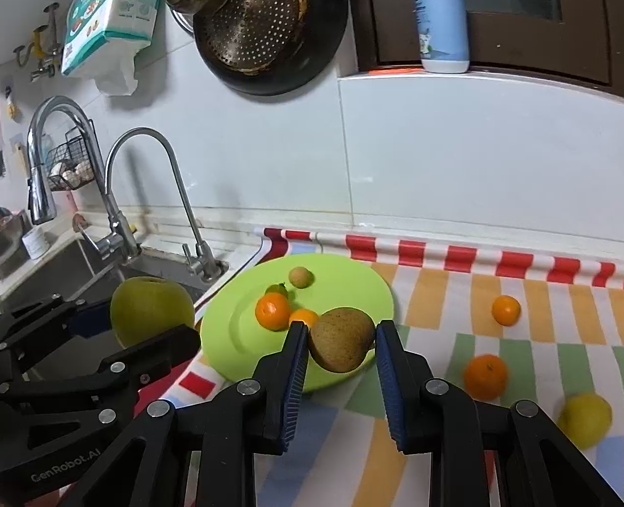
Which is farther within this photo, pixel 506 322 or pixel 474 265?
pixel 474 265

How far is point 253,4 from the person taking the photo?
26.4 centimetres

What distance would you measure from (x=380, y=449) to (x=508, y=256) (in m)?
0.272

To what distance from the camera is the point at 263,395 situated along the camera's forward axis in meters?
0.078

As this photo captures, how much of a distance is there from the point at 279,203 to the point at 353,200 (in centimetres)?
12.2

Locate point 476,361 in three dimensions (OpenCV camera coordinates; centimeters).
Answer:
(13.9, 9.4, 22.3)

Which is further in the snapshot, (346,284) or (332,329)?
(346,284)

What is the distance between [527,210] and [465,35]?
0.227 meters

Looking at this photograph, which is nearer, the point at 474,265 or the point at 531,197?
the point at 531,197

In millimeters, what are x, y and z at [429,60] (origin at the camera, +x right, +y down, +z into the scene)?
(130, -222, 280)

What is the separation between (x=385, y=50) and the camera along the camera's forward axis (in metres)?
0.338

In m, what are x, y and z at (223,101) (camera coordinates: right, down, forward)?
(-0.139, -0.227, 0.409)

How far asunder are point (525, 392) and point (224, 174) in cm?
51.2

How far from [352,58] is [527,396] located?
43.9cm

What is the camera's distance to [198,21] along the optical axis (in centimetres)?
30.2

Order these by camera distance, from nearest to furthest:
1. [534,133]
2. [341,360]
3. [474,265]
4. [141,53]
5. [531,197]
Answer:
[341,360] < [534,133] < [531,197] < [474,265] < [141,53]

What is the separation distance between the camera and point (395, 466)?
0.187 metres

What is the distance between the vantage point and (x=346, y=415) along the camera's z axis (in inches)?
9.31

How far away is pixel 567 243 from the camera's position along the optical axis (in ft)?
0.967

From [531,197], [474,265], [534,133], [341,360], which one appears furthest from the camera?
[474,265]

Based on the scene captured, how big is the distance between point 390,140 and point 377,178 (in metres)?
0.055

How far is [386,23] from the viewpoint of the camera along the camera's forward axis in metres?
0.314

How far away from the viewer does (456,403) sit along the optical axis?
6.6 cm
